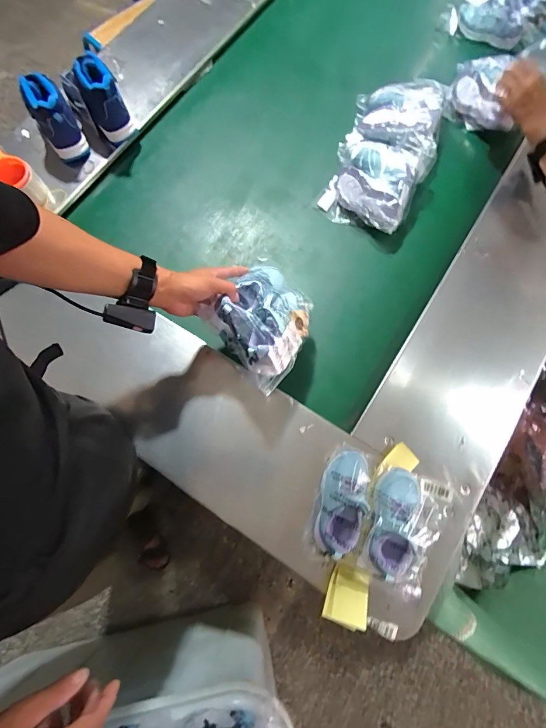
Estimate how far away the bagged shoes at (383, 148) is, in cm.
80.9
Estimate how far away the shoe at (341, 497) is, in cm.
57.4
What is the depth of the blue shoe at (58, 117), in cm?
76.4
